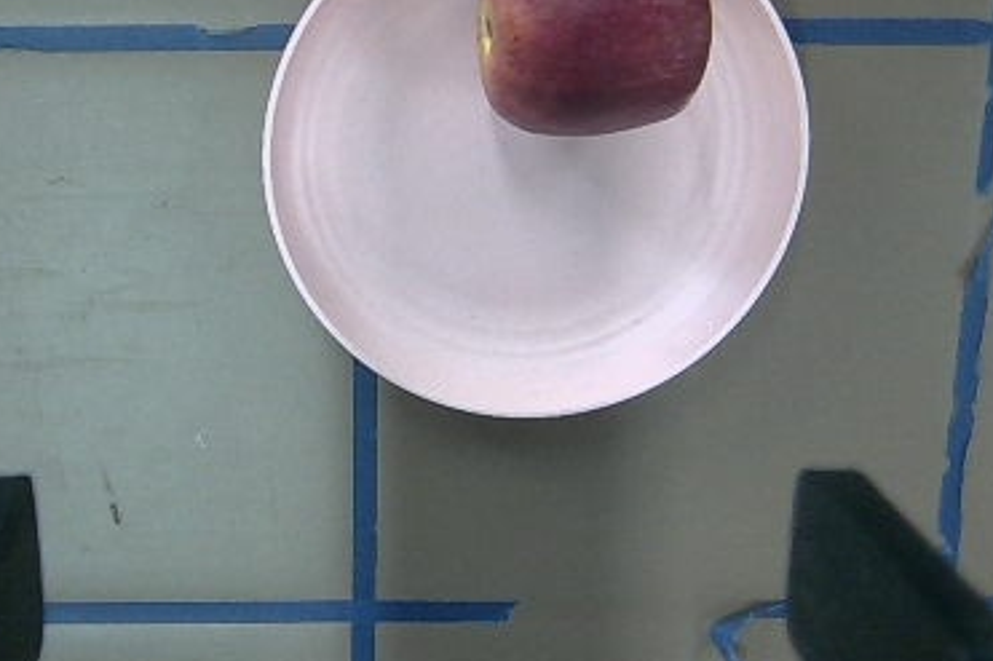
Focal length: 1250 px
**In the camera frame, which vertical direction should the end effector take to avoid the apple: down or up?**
down

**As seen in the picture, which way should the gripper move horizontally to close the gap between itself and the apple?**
right

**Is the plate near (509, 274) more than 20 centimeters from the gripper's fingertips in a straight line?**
yes

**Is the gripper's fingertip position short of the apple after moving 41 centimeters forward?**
no

